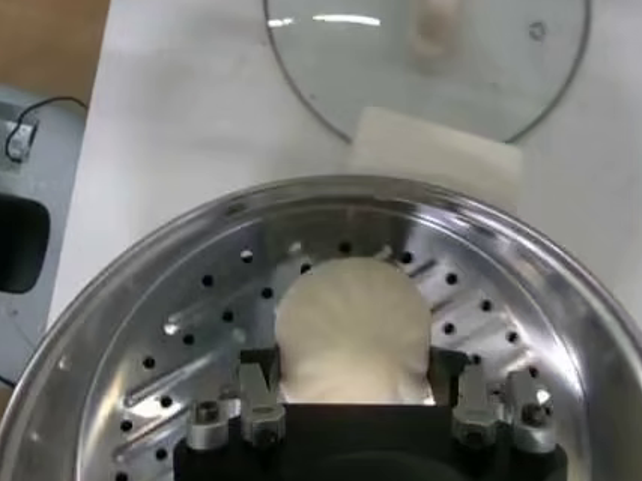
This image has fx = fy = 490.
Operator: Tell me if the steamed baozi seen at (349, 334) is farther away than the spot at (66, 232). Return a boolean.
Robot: false
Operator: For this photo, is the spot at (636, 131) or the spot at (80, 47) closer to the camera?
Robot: Should be the spot at (636, 131).
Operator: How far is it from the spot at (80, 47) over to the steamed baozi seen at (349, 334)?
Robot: Looks like 119.7 centimeters.
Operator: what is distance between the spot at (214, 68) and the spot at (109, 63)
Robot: It's about 9.0 centimeters.
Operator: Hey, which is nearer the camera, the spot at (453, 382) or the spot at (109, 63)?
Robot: That's the spot at (453, 382).
